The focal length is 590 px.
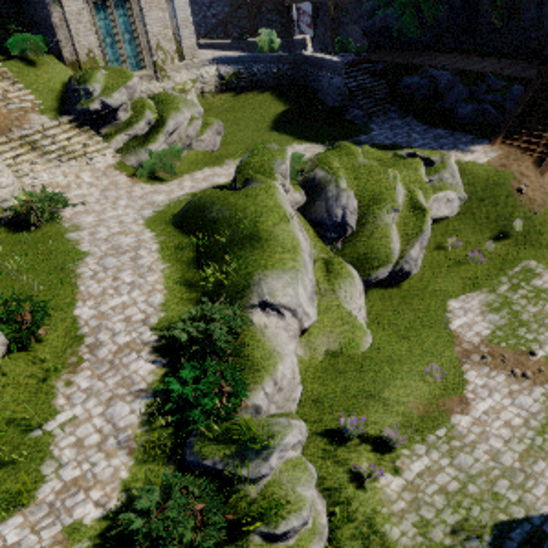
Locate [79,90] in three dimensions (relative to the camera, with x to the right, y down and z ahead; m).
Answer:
(-8.09, -7.73, 27.10)

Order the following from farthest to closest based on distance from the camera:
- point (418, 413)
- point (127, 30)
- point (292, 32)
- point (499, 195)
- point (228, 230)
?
point (292, 32) > point (127, 30) > point (499, 195) > point (228, 230) > point (418, 413)

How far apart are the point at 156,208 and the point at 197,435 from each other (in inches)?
457

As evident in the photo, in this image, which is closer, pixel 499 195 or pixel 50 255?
pixel 50 255

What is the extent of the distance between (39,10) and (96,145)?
27.5 ft

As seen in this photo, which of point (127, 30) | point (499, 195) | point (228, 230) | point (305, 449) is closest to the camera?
point (305, 449)

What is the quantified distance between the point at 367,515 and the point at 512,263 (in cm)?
1235

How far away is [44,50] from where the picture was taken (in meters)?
28.7

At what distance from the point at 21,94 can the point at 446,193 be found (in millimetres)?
18774

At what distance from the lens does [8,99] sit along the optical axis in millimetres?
27297

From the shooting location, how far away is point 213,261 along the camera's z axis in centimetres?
1776

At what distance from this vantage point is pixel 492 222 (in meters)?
22.8

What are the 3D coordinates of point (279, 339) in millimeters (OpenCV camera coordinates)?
(214, 1801, 15695)

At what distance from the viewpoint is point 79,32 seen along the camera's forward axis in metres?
30.0

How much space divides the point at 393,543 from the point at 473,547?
1.70 metres

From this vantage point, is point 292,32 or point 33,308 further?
point 292,32

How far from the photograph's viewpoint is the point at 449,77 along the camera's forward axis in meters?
29.6

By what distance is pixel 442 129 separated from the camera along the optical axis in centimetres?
2876

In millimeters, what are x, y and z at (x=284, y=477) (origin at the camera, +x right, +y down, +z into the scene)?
(261, 4167, 11774)

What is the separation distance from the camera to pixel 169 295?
16.9 meters

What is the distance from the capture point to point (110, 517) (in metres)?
11.5

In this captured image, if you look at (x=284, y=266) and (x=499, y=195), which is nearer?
(x=284, y=266)

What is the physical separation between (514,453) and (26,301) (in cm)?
1290
